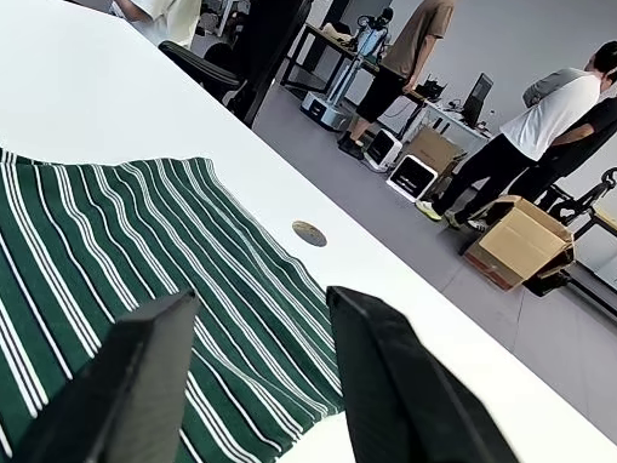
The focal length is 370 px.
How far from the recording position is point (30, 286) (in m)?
0.216

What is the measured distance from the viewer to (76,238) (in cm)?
26.7

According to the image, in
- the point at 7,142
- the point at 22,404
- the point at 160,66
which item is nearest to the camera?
the point at 22,404

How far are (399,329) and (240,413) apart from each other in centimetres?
18.7

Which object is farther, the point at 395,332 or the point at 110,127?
the point at 110,127

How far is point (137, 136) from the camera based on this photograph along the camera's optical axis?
440mm

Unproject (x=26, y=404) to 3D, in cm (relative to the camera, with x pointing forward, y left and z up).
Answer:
(16.8, 14.1, -8.6)

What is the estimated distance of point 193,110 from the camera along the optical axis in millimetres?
581

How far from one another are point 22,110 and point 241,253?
27.1 centimetres

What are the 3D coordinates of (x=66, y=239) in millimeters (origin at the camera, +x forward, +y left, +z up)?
(260, 181, -6)

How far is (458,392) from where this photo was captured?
0.063 meters

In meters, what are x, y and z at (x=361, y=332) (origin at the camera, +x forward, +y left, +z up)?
(0.076, -0.011, -0.021)

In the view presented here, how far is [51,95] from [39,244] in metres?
0.261

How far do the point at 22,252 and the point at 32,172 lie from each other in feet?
0.323

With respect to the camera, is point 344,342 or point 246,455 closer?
point 344,342

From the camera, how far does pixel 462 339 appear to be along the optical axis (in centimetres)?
45.6

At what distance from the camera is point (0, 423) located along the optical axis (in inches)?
6.21

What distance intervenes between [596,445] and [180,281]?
0.482 metres

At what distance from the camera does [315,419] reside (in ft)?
0.824

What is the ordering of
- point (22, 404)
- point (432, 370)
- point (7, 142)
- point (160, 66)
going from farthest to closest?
point (160, 66)
point (7, 142)
point (22, 404)
point (432, 370)

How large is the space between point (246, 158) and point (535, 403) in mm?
473

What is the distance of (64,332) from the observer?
0.671 feet

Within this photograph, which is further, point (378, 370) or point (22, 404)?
point (22, 404)
